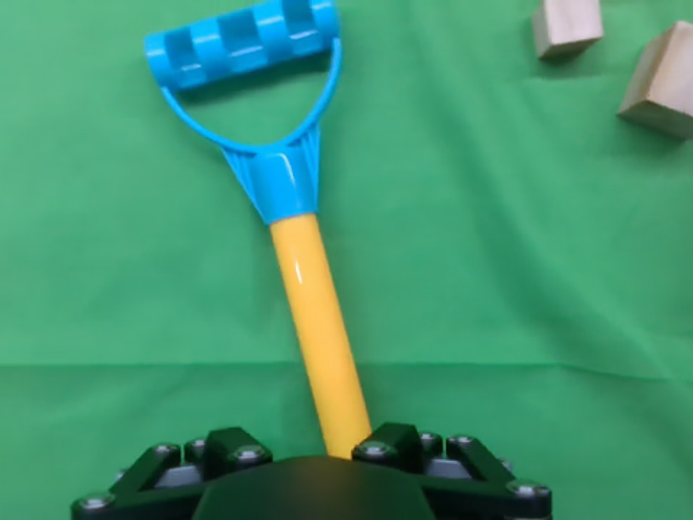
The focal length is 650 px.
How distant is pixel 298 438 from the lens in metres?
0.273

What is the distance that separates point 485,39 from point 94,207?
0.178 m

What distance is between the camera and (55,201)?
275 mm

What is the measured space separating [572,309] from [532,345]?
22 millimetres

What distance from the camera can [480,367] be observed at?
0.892 ft

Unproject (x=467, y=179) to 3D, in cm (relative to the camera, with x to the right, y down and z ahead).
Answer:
(5.0, -3.3, 27.1)

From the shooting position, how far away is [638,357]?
0.881ft

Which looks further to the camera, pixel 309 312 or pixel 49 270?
pixel 49 270

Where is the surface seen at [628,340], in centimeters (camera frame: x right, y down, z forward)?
(11.3, 3.2, 26.8)

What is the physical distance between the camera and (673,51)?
239 mm

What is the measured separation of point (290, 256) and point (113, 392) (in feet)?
0.324

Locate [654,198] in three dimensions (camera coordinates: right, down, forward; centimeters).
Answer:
(12.4, -2.5, 26.9)

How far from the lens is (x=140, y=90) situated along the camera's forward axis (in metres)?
0.274

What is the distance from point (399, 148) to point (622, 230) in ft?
0.316

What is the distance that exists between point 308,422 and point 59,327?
0.113 metres

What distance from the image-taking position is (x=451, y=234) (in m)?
0.272

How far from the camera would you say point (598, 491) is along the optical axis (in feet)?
0.891

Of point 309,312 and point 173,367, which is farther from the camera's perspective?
point 173,367

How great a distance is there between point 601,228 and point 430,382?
9.3 cm

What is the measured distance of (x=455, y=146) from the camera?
0.890 feet
